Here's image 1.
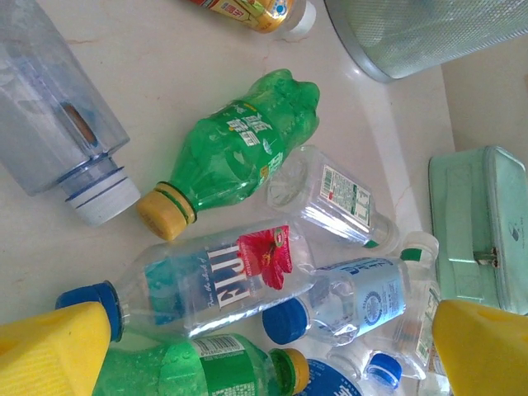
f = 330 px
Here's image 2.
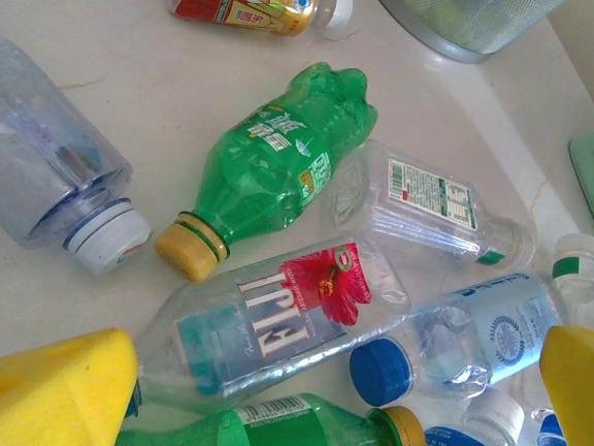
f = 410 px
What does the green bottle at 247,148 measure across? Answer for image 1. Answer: Roughly 57 mm.
